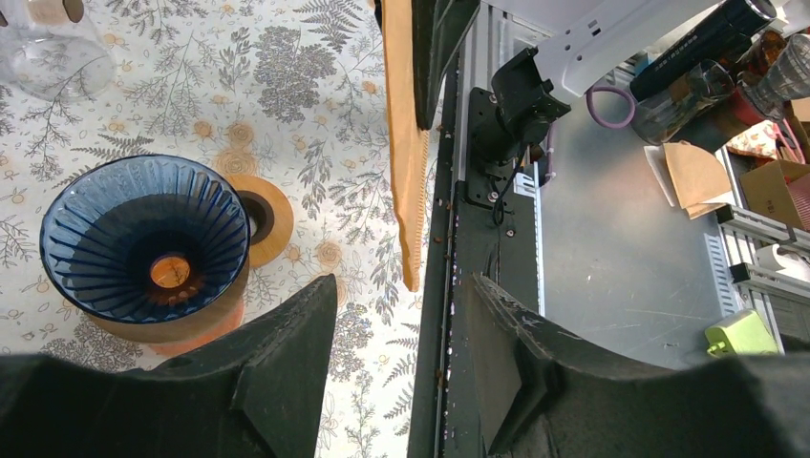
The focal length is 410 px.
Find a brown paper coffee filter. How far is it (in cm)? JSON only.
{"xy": [698, 174], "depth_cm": 70.1}
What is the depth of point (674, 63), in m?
0.685
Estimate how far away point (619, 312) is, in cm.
56.4
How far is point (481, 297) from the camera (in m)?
0.119
